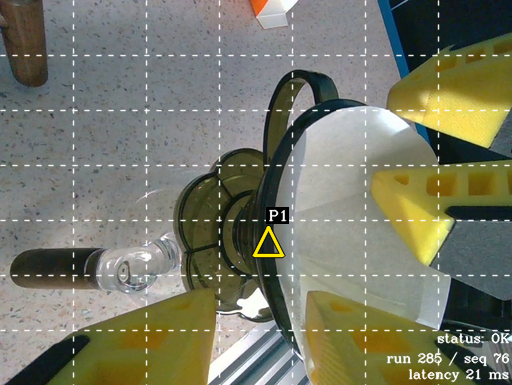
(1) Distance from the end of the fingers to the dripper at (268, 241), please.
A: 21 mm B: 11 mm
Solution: A
